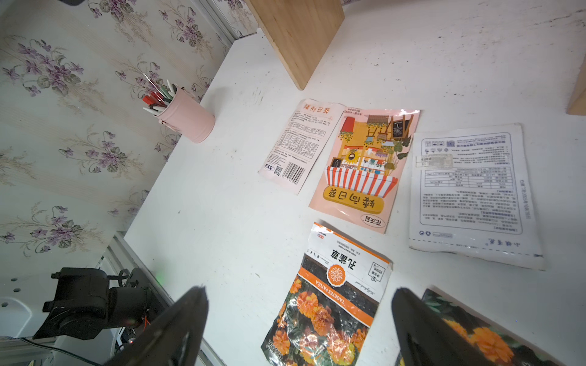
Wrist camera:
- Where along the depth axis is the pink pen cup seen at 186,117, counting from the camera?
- 51.4 cm
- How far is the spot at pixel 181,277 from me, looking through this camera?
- 40.2 cm
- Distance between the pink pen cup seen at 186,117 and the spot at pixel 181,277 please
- 34.7 cm
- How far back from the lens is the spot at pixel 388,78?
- 34.6 cm
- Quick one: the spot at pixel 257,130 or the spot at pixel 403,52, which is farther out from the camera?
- the spot at pixel 257,130
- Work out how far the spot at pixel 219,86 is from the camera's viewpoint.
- 65.4 cm
